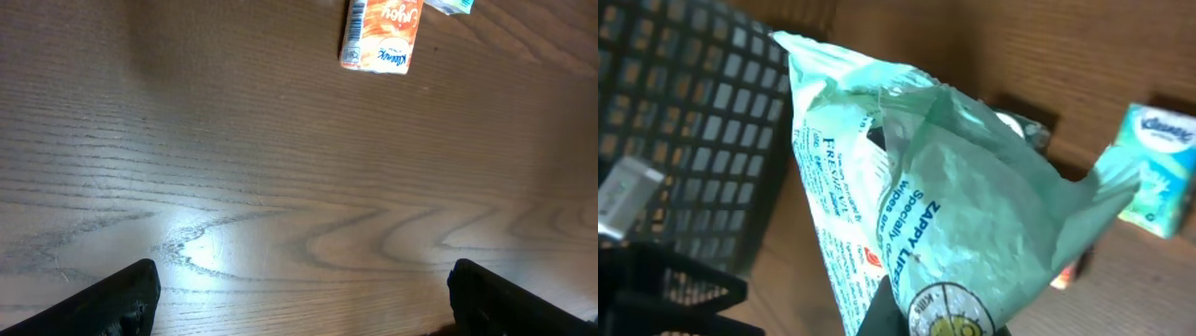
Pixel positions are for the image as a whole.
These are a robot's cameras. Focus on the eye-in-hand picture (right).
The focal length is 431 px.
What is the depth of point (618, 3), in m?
0.362
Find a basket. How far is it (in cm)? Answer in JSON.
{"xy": [670, 112], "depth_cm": 42.4}
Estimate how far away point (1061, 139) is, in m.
0.337
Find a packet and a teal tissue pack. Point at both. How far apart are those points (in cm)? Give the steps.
Packet: pixel (934, 219), depth ≈ 7.5 cm
Teal tissue pack: pixel (1165, 166), depth ≈ 26.0 cm
Offset in the image plane ≈ 14.9 cm
Depth offset = 26.0 - 7.5 = 18.5 cm
Straight-line distance = √(offset in the image plane² + depth offset²) = √(14.9² + 18.5²) = 23.8 cm
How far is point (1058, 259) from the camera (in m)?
0.073
